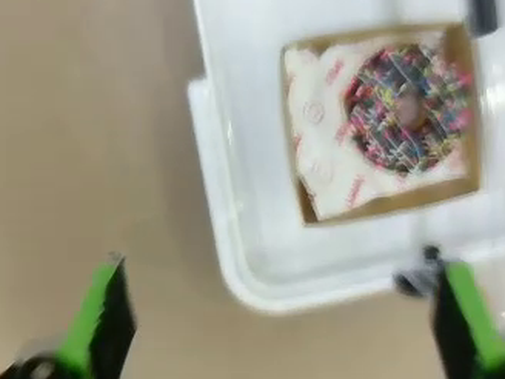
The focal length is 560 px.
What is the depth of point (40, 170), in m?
0.414
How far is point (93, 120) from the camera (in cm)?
41.2
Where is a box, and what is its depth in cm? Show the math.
Pixel: (459, 51)
Edge pixels: (286, 136), (479, 106)
Size in pixels = √((479 − 286)² + (136 − 106)²) = 195 px
Real size ≈ 14.6 cm
Distance from the camera = focal length × real size / size in pixels = 560 × 14.6 / 195 = 41.9 cm
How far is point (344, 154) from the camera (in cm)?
41.6
